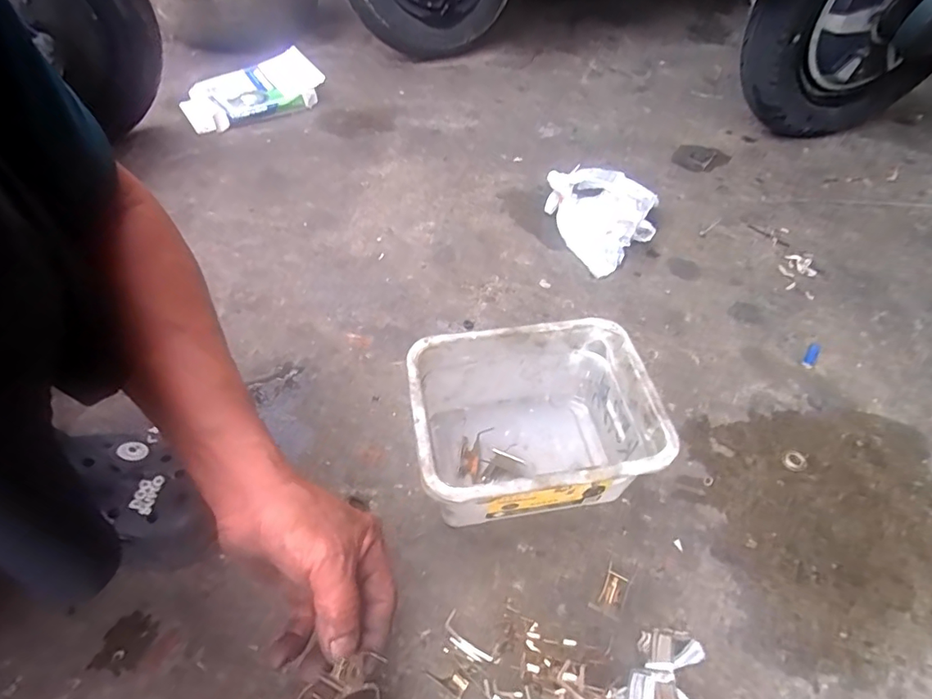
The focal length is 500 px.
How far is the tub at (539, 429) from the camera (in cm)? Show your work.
Endpoints: (415, 445), (663, 404)
Physical size ≈ 21.6 cm
Size in pixels = sqrt((663 - 415)^2 + (445 - 404)^2) = 251 px
Distance = focal length * physical size / size in pixels = 500 * 21.6 / 251 = 43.0 cm
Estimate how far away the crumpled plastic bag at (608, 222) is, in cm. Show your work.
Endpoints: (544, 205), (657, 205)
Physical size ≈ 15.1 cm
Size in pixels = 657 - 544 = 113 px
Distance = focal length * physical size / size in pixels = 500 * 15.1 / 113 = 66.8 cm
